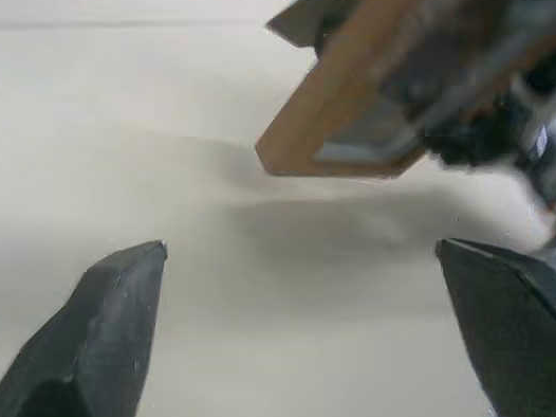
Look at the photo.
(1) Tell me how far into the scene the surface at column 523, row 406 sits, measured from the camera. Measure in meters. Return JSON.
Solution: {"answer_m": 0.070}
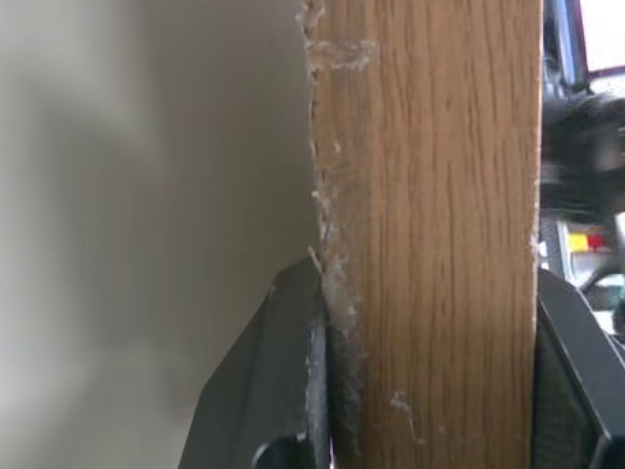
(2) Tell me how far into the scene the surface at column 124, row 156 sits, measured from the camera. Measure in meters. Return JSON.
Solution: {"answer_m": 0.098}
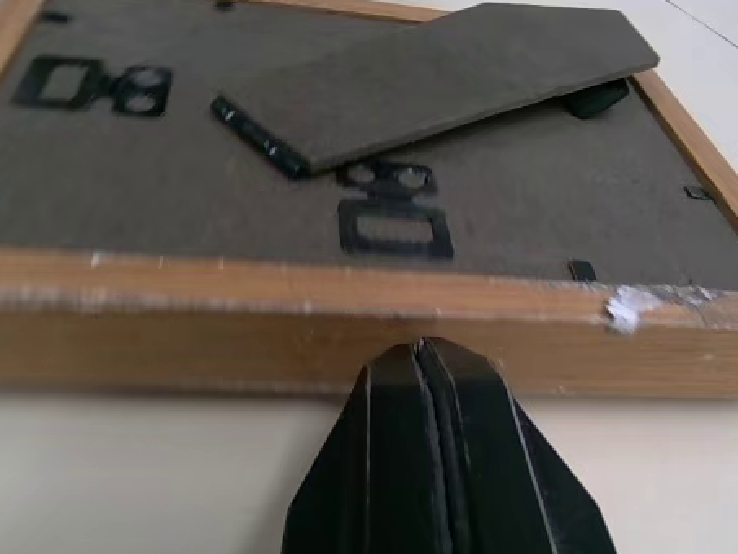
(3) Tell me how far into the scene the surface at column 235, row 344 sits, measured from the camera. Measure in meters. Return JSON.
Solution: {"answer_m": 0.097}
